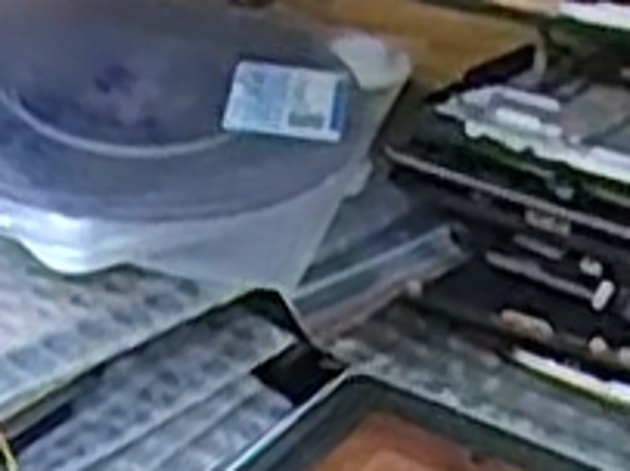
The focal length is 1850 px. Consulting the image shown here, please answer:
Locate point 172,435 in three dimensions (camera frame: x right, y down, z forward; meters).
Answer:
(-0.037, 0.052, 0.476)

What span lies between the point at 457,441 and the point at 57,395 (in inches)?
4.18

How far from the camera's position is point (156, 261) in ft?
1.53

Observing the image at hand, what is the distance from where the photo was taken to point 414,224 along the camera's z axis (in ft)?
1.68

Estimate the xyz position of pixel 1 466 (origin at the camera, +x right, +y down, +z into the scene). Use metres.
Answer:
(-0.076, 0.056, 0.443)

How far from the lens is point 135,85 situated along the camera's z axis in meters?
0.50

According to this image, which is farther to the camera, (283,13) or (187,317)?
(283,13)

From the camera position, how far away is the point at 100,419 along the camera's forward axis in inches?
18.31

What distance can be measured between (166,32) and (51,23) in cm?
3.4

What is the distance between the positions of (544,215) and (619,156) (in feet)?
0.08

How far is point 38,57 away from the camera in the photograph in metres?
0.50

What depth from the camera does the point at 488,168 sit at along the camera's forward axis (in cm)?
47.3

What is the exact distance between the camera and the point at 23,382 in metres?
0.43

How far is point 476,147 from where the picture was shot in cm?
47.3

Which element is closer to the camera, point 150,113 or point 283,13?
point 150,113

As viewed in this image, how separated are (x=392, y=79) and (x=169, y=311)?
0.10 metres

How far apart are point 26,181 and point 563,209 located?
0.442 ft

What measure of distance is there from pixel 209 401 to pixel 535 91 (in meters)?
0.12

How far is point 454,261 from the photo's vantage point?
502 millimetres

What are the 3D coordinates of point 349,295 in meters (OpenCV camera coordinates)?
(0.009, 0.016, 0.490)
